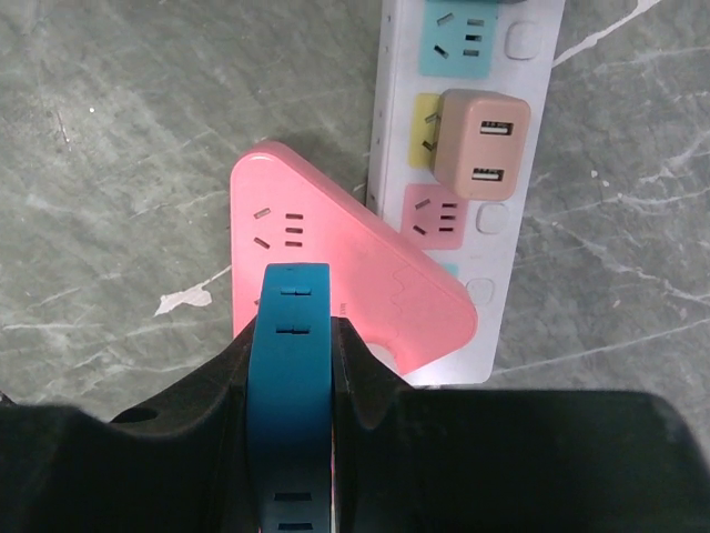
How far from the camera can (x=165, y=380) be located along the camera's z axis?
0.932ft

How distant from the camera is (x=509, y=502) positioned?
1.18 inches

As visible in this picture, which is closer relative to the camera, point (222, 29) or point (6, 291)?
point (222, 29)

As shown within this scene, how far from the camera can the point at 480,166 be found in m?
0.192

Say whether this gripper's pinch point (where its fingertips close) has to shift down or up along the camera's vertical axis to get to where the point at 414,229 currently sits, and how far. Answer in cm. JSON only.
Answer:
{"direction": "up", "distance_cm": 3.7}

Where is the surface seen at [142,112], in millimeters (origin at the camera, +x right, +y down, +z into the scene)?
(-105, -76, 229)

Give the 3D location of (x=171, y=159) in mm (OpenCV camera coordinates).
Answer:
(-94, -55, 239)

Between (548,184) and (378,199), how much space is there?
112mm

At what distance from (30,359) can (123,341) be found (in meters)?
0.054

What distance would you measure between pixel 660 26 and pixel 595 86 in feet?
0.143

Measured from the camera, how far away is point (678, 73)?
278 millimetres

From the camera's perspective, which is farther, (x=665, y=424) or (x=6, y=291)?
(x=6, y=291)

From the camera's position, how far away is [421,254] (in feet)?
0.746

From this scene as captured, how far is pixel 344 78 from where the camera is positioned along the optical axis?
242 millimetres

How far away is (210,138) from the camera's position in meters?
0.239

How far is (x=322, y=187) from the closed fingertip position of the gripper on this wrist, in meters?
0.079

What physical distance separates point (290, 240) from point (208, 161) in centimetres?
7.0

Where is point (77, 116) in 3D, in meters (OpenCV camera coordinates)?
(-0.135, -0.073, 0.223)

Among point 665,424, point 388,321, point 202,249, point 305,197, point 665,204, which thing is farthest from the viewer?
point 665,204

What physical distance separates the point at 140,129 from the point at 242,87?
55mm

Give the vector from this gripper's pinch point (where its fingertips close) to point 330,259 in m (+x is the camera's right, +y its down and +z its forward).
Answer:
(0.004, -0.021, 0.067)

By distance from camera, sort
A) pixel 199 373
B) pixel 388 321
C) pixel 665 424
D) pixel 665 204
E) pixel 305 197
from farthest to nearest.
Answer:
pixel 665 204, pixel 388 321, pixel 305 197, pixel 199 373, pixel 665 424

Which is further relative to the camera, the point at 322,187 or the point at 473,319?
the point at 473,319

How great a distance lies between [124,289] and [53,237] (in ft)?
0.147

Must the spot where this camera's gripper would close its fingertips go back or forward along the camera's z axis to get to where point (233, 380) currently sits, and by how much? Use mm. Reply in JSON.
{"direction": "back", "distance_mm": 56}

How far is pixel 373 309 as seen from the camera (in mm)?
225

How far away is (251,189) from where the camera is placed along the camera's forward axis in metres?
0.204
